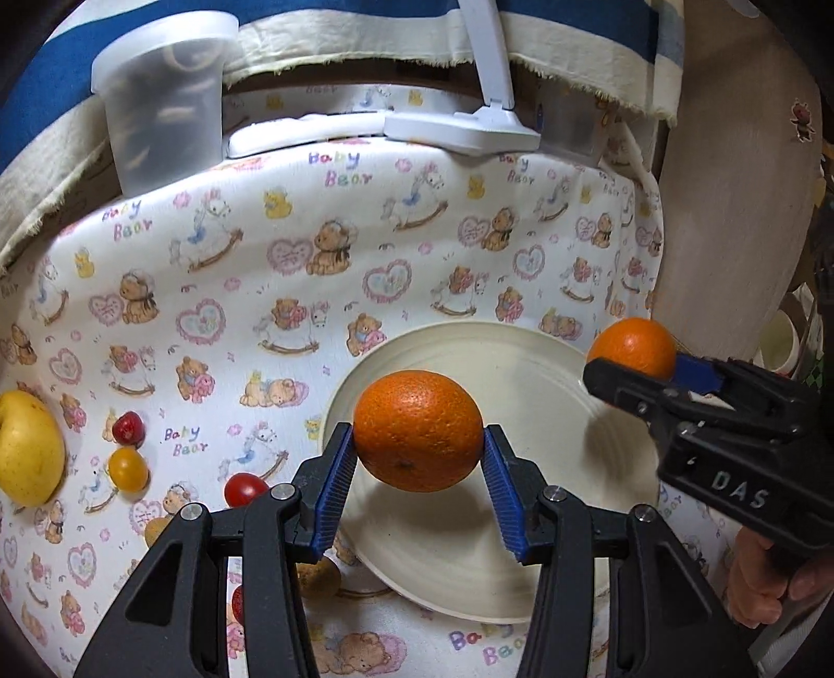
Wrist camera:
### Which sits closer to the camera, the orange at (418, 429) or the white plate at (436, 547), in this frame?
The orange.

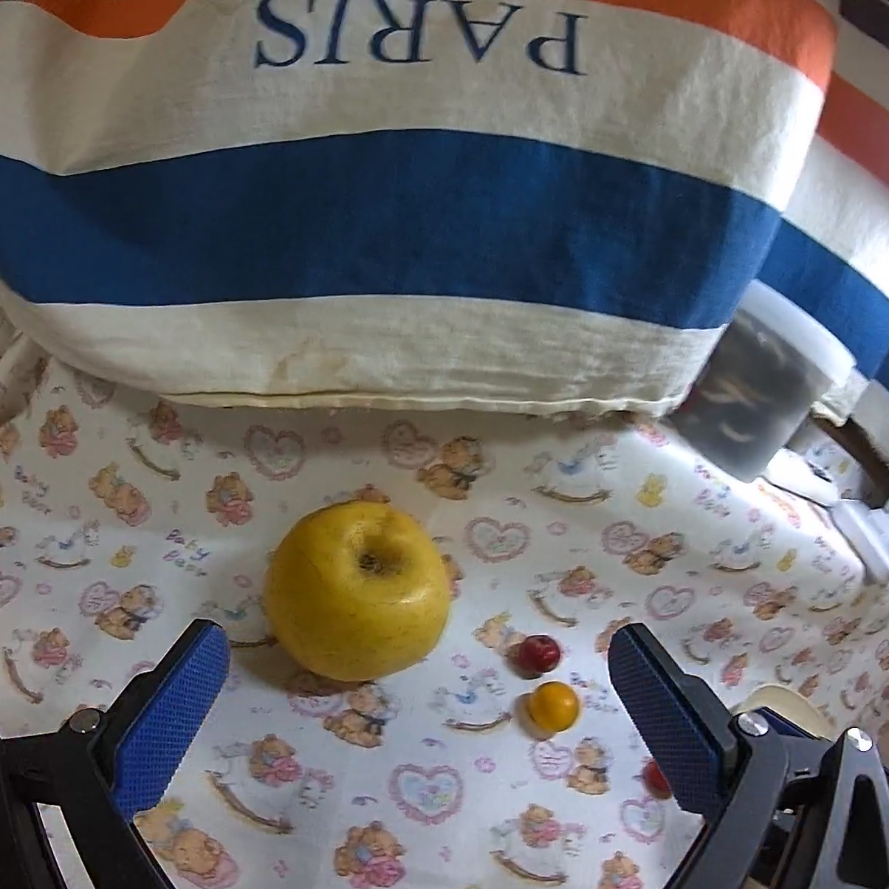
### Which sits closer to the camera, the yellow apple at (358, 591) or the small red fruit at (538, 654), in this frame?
The yellow apple.

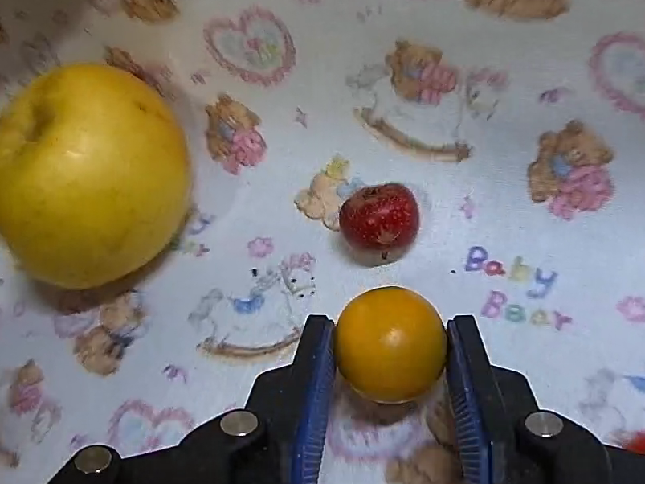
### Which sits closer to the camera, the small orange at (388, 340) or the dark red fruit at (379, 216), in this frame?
The small orange.

